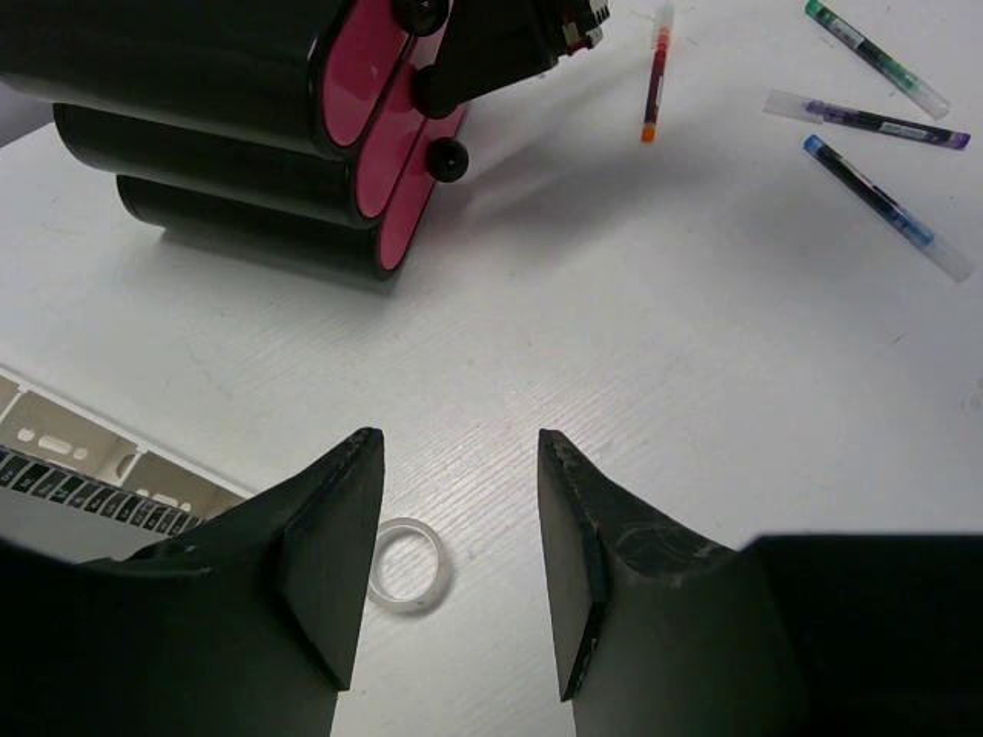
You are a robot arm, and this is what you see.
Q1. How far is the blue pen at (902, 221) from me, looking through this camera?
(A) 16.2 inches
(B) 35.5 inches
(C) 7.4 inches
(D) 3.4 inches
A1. (A)

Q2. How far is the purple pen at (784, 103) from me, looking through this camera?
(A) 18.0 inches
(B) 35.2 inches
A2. (A)

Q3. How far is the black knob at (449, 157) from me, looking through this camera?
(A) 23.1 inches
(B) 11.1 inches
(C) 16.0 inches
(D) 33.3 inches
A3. (C)

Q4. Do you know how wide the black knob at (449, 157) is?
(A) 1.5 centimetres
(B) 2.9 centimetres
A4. (B)

